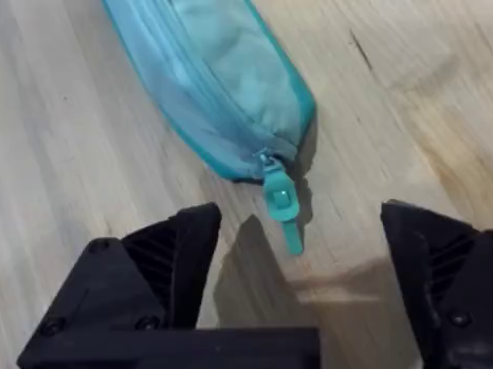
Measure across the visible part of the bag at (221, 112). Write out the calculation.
Actual span ~ 7.9 cm
Edges: (183, 139), (292, 66)
Span in the image = sqrt((292 - 183)**2 + (139 - 66)**2) = 131 px
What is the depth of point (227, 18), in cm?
19.7
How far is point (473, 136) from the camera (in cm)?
22.3
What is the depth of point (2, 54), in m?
0.32
